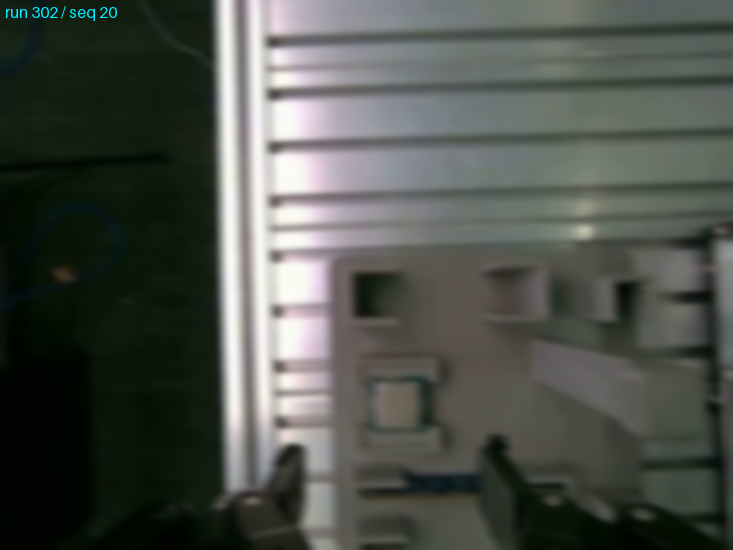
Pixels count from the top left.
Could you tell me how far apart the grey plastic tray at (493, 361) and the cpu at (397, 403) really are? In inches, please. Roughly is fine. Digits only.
3

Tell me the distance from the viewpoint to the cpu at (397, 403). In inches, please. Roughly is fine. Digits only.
12

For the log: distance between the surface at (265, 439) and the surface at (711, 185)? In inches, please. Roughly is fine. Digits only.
15

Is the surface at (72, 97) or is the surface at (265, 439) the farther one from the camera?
surface at (72, 97)

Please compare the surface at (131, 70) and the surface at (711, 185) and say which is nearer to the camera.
surface at (711, 185)

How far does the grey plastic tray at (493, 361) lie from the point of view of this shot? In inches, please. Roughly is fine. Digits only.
13

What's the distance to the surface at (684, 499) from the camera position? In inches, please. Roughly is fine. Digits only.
13

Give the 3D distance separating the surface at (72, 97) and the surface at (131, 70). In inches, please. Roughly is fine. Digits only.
7

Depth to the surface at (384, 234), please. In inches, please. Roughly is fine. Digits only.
13

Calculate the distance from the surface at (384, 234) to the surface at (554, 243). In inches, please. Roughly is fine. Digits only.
5

